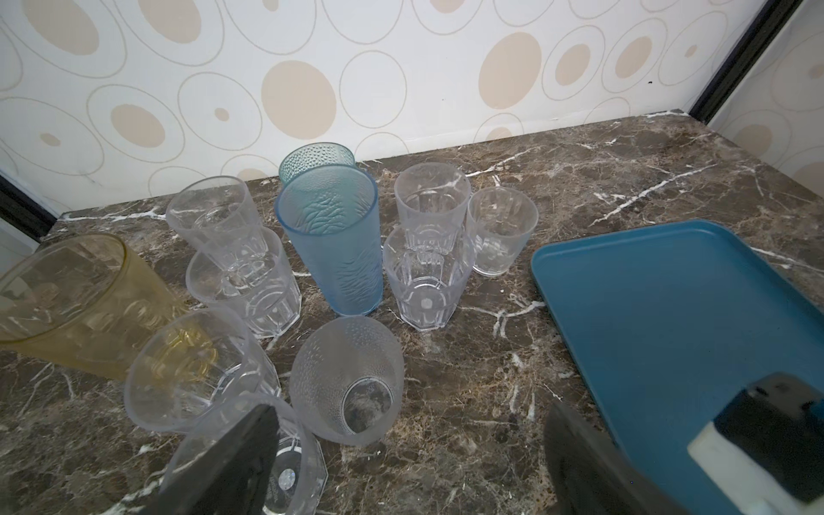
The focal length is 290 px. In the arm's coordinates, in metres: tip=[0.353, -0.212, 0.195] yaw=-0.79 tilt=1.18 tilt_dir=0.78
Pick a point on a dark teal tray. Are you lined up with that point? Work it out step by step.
Dark teal tray: pixel (679, 317)
Going straight down, the gripper lands at: (410, 479)
Offset right in the picture ≈ 0.288 m
Offset up in the picture ≈ 0.129 m
Picture right, in the arm's axes = (cos(yaw), sin(yaw)) = (cos(-0.79), sin(-0.79)) = (0.704, -0.710)
Picture up, in the arm's axes = (-sin(yaw), cos(yaw)) = (0.710, 0.704)
Move = offset right × picture right + offset up × picture up = 0.288 × (0.704, -0.710) + 0.129 × (0.710, 0.704) = (0.294, -0.114) m
New position = tip + move = (0.353, -0.212) + (0.294, -0.114) = (0.647, -0.326) m
Distance to move = √(0.294² + (-0.114)²) = 0.315 m
Lined up (within 0.02 m)? 0.315 ≥ 0.02, so no
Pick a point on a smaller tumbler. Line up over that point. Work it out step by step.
Smaller tumbler: pixel (496, 242)
Going straight down, the gripper lands at: (410, 479)
Offset right in the picture ≈ 0.090 m
Offset up in the picture ≈ 0.181 m
Picture right, in the arm's axes = (cos(yaw), sin(yaw)) = (cos(-0.79), sin(-0.79)) = (0.704, -0.710)
Picture up, in the arm's axes = (-sin(yaw), cos(yaw)) = (0.710, 0.704)
Move = offset right × picture right + offset up × picture up = 0.090 × (0.704, -0.710) + 0.181 × (0.710, 0.704) = (0.192, 0.064) m
New position = tip + move = (0.353, -0.212) + (0.192, 0.064) = (0.545, -0.148) m
Distance to move = √(0.192² + 0.064²) = 0.202 m
Lined up before moving (within 0.02 m)? 0.202 ≥ 0.02, so no
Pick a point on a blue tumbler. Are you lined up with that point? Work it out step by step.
Blue tumbler: pixel (327, 202)
Going straight down, the gripper lands at: (410, 479)
Offset right in the picture ≈ -0.082 m
Offset up in the picture ≈ 0.202 m
Picture right, in the arm's axes = (cos(yaw), sin(yaw)) = (cos(-0.79), sin(-0.79)) = (0.704, -0.710)
Picture up, in the arm's axes = (-sin(yaw), cos(yaw)) = (0.710, 0.704)
Move = offset right × picture right + offset up × picture up = -0.082 × (0.704, -0.710) + 0.202 × (0.710, 0.704) = (0.086, 0.200) m
New position = tip + move = (0.353, -0.212) + (0.086, 0.200) = (0.439, -0.012) m
Distance to move = √(0.086² + 0.200²) = 0.218 m
Lined up (within 0.02 m)? 0.218 ≥ 0.02, so no
